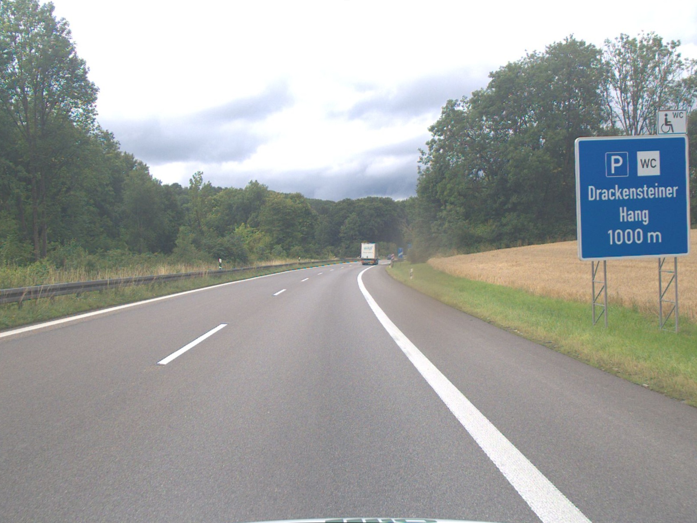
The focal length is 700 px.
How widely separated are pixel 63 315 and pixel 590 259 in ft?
44.5

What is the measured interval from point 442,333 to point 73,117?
5251cm

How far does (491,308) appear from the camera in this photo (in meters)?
20.2

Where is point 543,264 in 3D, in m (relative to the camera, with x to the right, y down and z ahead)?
(13.52, 0.20, 48.84)

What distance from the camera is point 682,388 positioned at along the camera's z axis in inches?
341

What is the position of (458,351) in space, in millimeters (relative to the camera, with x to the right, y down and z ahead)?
(1836, 1437, 11774)

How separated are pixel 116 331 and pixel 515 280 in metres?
28.9

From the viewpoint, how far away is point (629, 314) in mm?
22254

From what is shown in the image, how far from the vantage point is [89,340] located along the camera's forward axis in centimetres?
1288

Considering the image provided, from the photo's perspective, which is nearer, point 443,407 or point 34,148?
point 443,407

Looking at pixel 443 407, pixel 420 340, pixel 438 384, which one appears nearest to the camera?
pixel 443 407

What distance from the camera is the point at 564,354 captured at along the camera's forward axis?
11.8 m

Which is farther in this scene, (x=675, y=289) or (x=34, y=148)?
(x=34, y=148)

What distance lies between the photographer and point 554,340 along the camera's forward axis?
13780 millimetres

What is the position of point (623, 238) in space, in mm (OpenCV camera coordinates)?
(7090, -564, 18181)

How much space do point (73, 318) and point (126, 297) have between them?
5.78m

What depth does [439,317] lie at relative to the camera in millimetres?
18868

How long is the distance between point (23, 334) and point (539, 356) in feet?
31.5

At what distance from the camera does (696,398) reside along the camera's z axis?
8.09m

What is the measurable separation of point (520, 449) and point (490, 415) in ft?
3.97

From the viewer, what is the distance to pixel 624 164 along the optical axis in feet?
59.5

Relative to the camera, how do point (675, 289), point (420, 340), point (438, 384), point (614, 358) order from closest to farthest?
1. point (438, 384)
2. point (614, 358)
3. point (420, 340)
4. point (675, 289)
